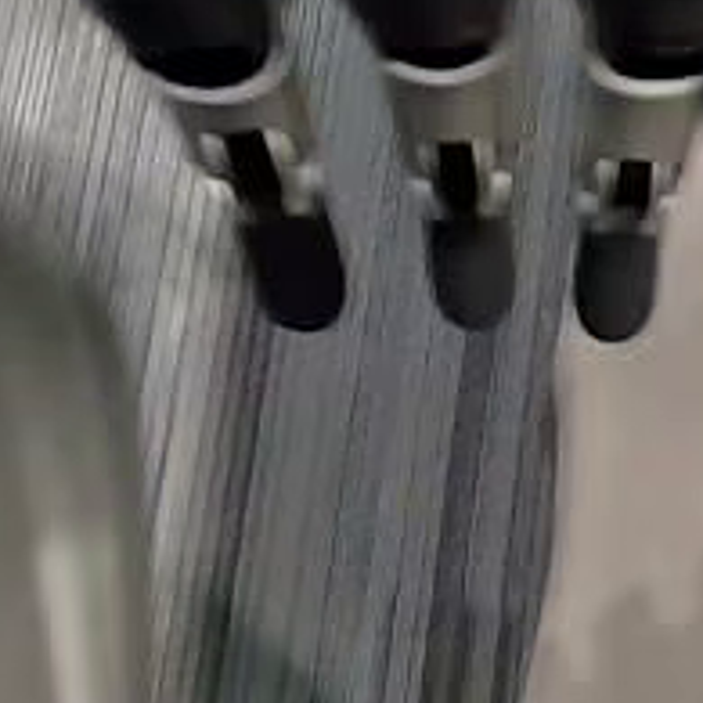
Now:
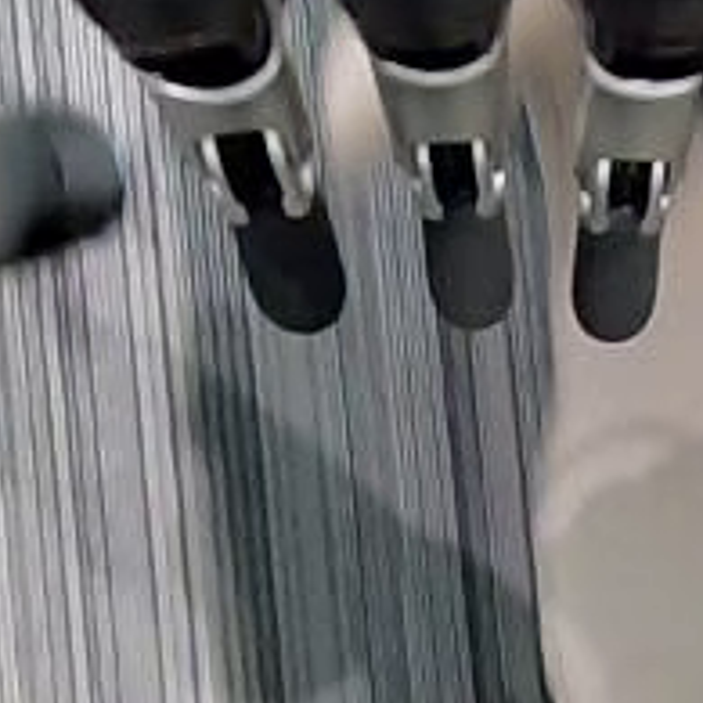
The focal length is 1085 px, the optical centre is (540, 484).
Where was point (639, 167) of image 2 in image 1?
on the gripper
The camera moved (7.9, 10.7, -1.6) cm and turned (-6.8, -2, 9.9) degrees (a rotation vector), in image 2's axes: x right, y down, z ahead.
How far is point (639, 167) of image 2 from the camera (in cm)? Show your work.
Match in image 1: it moves with the camera, so can't triangulate
Estimated depth ≈ 15.5 cm
